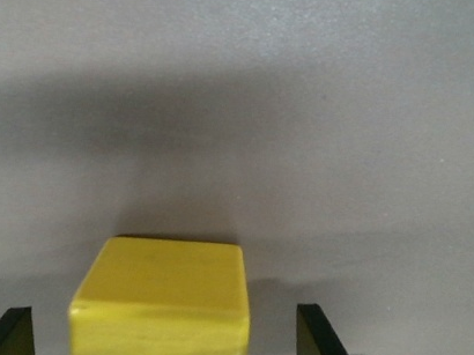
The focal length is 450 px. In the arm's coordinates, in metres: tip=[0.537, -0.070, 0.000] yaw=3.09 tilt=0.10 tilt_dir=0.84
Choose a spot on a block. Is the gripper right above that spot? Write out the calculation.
Block: at (158, 340)
Spot straight below the gripper: (165, 313)
Error right in the picture ≈ 0.002 m
Error up in the picture ≈ 0.012 m (as if seen from straight overhead; perspective puts the point's pixel below the landing spot)
Picture right, in the arm's axes = (cos(yaw), sin(yaw)) = (cos(3.09), sin(3.09)) = (-0.999, 0.052)
Picture up, in the arm's axes = (-sin(yaw), cos(yaw)) = (-0.052, -0.999)
Move = error right × picture right + error up × picture up = 0.002 × (-0.999, 0.052) + 0.012 × (-0.052, -0.999) = (-0.003, -0.012) m
Target = tip + move = (0.537, -0.070) + (-0.003, -0.012) = (0.534, -0.082) m
Length of the move = √((-0.003)² + (-0.012)²) = 0.012 m
Lined up (within 0.02 m)? 0.012 < 0.02, so yes
